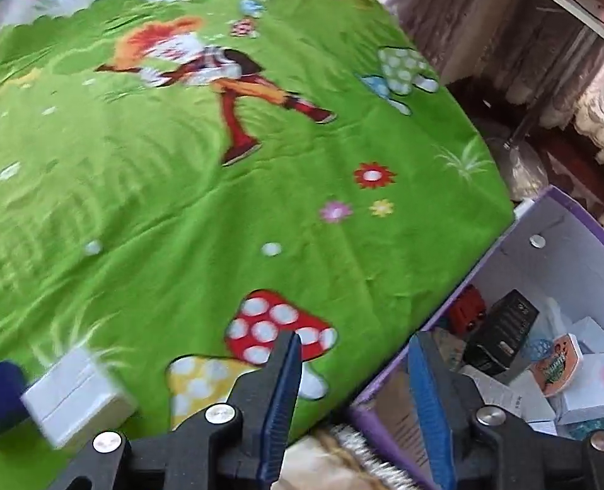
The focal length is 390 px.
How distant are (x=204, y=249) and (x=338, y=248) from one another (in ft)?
0.293

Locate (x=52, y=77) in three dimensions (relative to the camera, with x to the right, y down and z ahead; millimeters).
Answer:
(-270, -171, 320)

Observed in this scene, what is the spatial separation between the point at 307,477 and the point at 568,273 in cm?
36.6

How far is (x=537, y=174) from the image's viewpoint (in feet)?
4.192

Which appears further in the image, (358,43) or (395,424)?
(358,43)

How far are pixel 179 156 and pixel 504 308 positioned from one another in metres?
0.318

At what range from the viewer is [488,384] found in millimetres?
288

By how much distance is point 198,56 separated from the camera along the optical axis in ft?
1.176

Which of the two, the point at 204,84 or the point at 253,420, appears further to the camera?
the point at 204,84

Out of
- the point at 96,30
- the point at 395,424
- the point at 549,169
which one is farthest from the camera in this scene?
the point at 549,169

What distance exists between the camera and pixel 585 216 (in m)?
0.320

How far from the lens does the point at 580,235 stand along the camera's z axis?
1.090ft

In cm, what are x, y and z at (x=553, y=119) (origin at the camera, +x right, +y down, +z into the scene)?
(104.9, -53.5, 133.1)

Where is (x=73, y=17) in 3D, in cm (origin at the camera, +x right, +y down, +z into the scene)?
(-30.7, -28.7, 37.6)

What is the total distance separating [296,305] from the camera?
23.7cm

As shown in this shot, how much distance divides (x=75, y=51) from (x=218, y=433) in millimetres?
448

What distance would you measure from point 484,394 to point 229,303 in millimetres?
220

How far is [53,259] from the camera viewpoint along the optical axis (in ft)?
0.733

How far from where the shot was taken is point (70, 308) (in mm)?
210

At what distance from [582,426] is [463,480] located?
14.41 inches

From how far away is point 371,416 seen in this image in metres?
0.196

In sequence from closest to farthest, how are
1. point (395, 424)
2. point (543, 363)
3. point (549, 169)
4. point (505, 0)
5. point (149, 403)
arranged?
1. point (149, 403)
2. point (395, 424)
3. point (543, 363)
4. point (505, 0)
5. point (549, 169)

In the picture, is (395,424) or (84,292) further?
(395,424)
